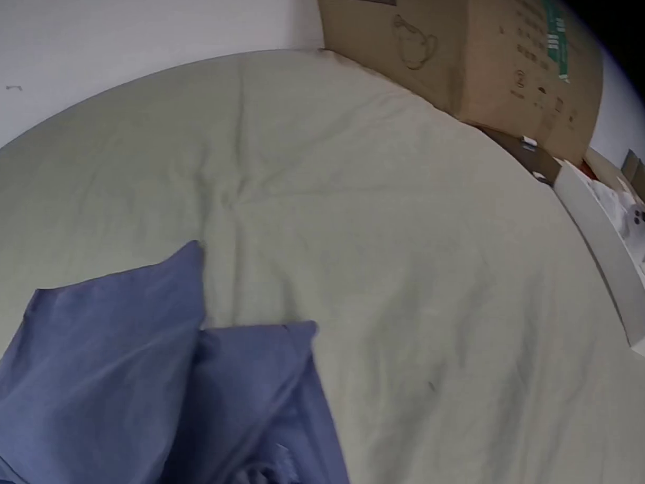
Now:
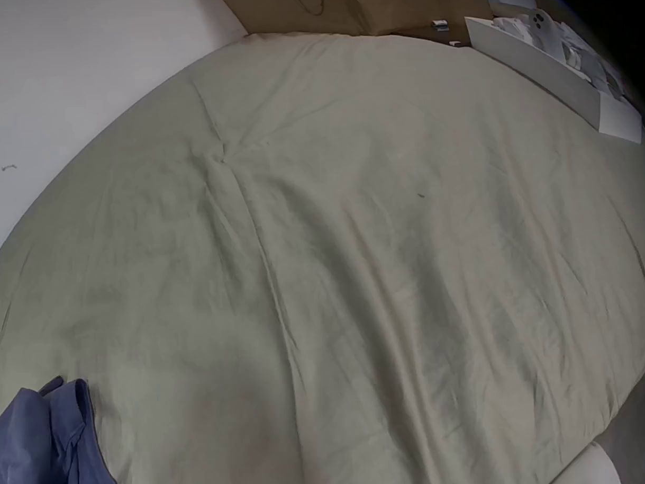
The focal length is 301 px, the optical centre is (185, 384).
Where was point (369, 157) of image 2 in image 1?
[399, 294]
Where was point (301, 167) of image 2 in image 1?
[318, 267]
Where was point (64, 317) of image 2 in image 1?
out of view
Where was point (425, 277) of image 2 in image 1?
out of view
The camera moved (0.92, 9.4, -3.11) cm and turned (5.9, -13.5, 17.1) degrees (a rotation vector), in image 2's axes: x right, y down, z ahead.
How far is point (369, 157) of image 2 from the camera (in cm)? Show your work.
Same point in image 1: (399, 294)
Lens distortion: too large to triangulate
Estimated depth ≈ 16.9 cm
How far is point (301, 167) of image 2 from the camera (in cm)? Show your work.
Same point in image 1: (318, 267)
Lens distortion: too large to triangulate
Estimated depth ≈ 20.4 cm
